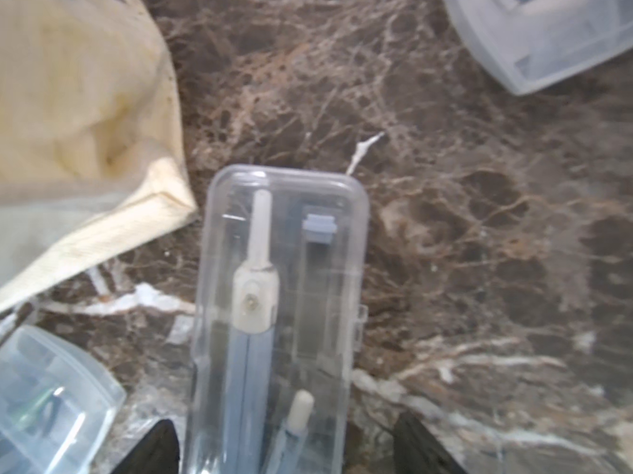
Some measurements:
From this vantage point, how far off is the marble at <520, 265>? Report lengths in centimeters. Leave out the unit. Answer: 10
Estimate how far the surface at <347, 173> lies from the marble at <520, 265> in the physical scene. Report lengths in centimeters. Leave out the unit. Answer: 6
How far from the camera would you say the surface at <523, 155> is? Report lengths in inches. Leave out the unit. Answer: 4
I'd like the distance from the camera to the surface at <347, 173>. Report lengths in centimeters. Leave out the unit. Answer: 10
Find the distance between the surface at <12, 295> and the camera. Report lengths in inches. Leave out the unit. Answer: 4
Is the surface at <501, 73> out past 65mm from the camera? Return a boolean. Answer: true
